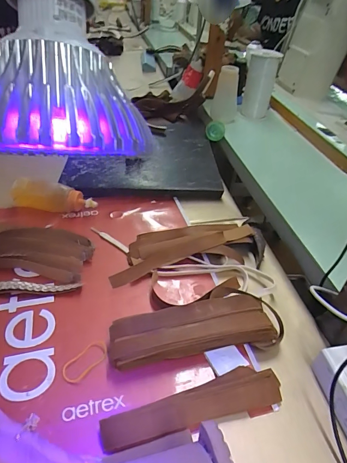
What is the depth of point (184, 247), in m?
0.477
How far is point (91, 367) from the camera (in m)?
0.366
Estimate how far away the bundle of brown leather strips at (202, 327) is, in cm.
38.4
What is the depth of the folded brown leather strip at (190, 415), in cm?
33.2
